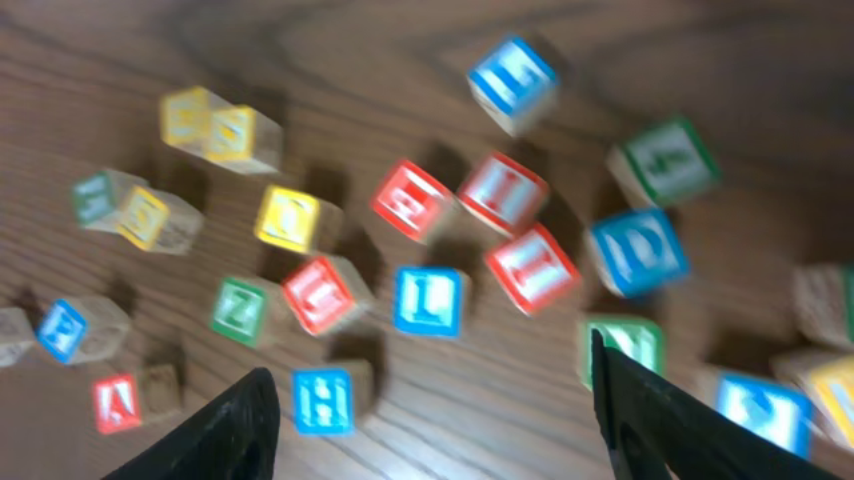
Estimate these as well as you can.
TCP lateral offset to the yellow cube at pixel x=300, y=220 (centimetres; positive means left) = 6.5
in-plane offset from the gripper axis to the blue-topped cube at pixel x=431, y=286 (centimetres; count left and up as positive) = [-0.4, -3.5]
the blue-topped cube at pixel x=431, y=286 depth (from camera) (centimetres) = 20.6
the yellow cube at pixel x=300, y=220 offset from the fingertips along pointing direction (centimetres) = 13.9
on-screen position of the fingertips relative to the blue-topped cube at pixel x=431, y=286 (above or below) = below
